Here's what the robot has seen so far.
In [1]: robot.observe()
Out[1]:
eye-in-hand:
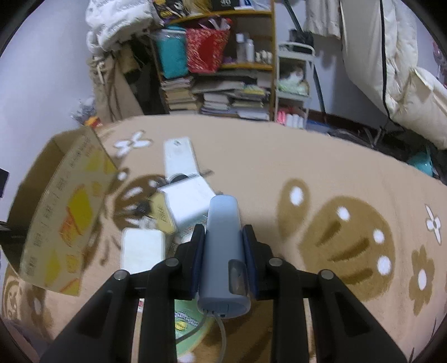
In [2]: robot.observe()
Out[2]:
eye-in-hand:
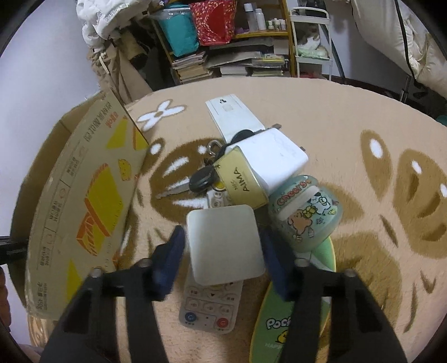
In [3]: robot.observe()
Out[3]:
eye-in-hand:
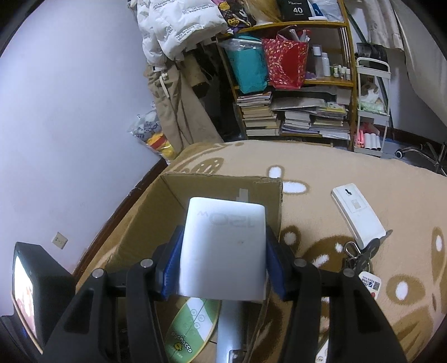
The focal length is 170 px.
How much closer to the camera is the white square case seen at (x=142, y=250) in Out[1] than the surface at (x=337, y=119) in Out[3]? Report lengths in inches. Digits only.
23.7
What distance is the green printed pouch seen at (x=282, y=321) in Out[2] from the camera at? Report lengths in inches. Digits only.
3.6
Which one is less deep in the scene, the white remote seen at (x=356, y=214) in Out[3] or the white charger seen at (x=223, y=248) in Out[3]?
white charger
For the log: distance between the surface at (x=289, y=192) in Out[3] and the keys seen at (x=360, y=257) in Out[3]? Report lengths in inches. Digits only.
6.0
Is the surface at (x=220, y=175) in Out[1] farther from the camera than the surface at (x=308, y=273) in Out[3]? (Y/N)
Y
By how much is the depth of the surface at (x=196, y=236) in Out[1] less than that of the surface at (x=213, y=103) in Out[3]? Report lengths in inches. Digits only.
35.9
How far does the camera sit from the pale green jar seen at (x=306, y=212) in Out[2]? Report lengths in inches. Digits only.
4.5
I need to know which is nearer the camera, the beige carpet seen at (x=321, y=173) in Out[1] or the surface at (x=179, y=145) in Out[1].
beige carpet seen at (x=321, y=173) in Out[1]
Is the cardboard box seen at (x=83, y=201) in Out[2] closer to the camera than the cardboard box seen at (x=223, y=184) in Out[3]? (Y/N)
Y
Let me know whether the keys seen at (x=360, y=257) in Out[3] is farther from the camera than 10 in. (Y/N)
N
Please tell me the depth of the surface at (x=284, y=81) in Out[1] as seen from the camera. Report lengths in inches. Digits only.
29.5
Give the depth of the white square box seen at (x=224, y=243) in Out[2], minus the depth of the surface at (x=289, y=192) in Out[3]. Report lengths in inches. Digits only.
-6.4
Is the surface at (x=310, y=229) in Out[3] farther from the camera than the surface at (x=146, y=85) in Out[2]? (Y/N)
N
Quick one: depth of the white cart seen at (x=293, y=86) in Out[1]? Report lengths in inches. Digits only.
29.0
